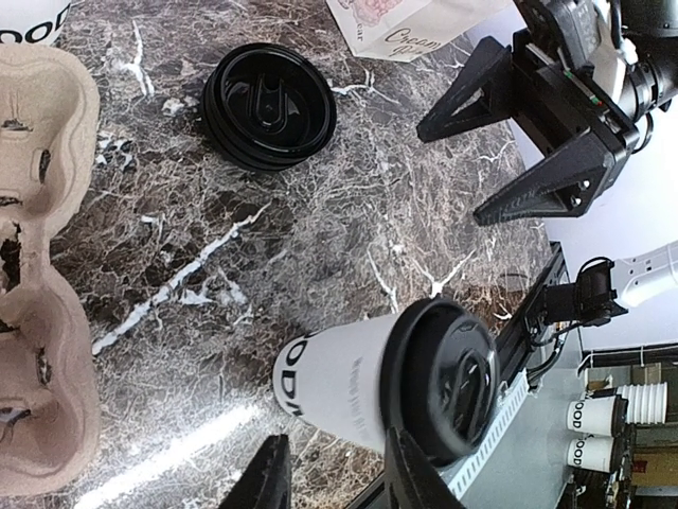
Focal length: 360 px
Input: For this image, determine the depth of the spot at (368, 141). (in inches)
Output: 13.1 inches
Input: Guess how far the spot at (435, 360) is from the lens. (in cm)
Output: 14.3 centimetres
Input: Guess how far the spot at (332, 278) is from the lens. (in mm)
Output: 279 millimetres
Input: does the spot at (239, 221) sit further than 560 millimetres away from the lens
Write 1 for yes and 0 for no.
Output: 0
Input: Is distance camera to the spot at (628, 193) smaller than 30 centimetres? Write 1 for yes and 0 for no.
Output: 0
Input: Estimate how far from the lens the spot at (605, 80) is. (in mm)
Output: 138 millimetres
